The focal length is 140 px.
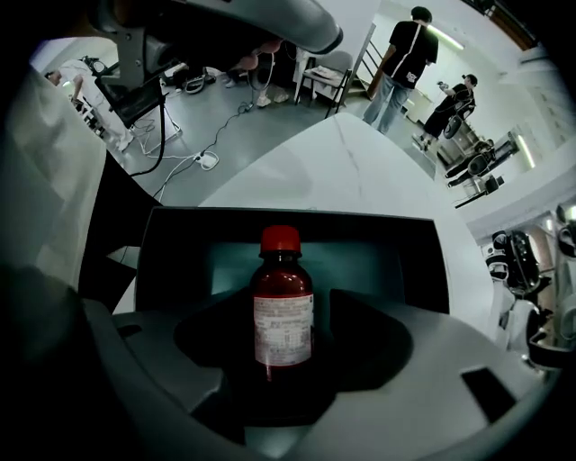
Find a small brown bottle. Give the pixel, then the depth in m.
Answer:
(283,310), 0.071 m

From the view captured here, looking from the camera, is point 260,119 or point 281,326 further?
point 260,119

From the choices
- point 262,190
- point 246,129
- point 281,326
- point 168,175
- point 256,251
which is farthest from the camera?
point 246,129

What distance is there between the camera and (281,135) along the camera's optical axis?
49.85 inches

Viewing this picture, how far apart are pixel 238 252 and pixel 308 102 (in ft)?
7.824

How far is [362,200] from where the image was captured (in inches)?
6.41

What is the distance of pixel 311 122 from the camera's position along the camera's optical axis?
142.3 cm

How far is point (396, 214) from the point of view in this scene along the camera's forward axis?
163mm

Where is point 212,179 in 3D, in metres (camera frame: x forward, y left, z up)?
(1.007, 0.637, 0.372)

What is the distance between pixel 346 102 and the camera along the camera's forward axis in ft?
5.932

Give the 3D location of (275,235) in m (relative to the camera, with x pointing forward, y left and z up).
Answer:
(0.089, 0.009, -0.007)

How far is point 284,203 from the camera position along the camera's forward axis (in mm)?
150

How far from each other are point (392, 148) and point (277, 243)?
312 mm

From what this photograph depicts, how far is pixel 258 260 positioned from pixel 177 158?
1551 millimetres

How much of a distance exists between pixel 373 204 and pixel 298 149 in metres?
0.128

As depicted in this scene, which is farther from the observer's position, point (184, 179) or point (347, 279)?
point (184, 179)

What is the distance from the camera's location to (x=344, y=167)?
17.8 cm

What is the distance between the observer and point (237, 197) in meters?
0.148

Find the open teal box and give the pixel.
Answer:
[296,219]
